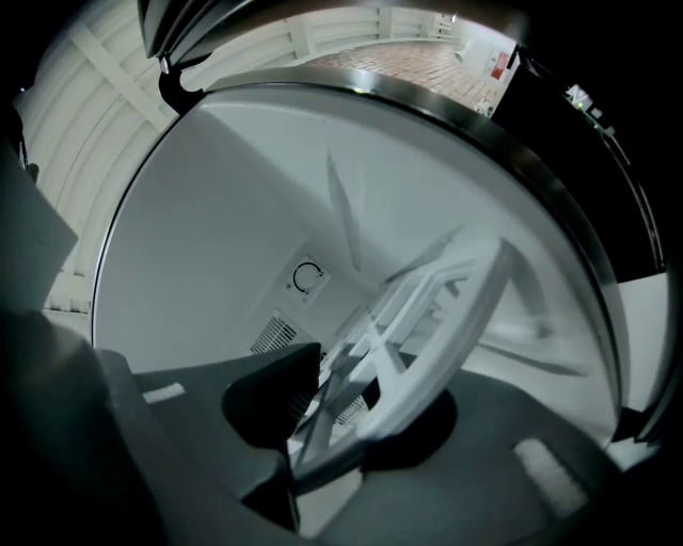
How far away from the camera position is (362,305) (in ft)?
0.743

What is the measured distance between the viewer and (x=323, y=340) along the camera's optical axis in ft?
0.731

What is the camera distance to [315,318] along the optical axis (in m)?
0.231

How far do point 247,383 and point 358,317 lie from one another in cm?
19.1

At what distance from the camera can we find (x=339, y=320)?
22.6 cm

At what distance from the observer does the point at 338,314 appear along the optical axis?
0.228 meters

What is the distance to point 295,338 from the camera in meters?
0.229

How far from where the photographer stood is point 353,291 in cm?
23.1

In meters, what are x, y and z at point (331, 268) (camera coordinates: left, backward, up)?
(0.018, -0.238, 0.001)

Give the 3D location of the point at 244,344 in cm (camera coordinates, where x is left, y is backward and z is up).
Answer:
(16.8, -23.5, -13.0)

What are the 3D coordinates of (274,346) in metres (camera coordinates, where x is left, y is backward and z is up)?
(0.109, -0.230, -0.122)

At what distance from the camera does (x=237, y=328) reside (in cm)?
23.2

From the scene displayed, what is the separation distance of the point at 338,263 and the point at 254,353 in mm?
206

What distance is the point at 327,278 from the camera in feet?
0.778

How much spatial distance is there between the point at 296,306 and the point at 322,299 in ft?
0.143
